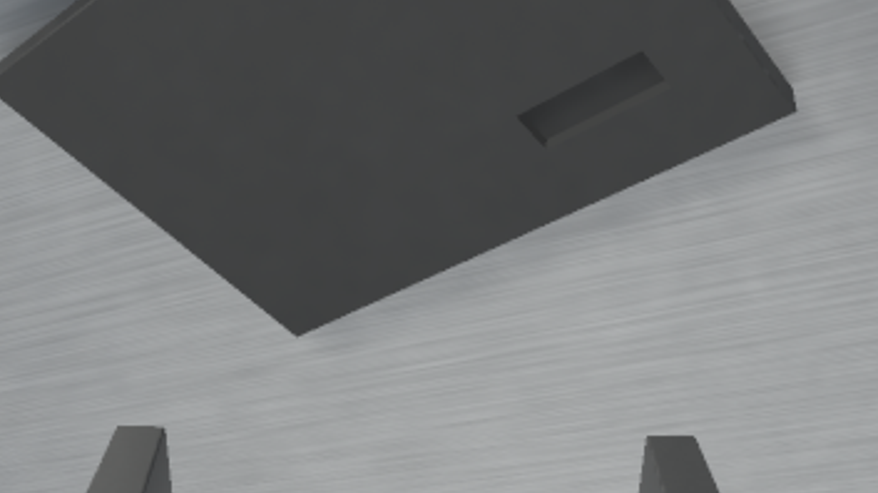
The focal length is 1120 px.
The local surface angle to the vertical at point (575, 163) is 90 degrees.
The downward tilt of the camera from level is 43 degrees.
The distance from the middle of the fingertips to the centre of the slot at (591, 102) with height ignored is 2 inches.
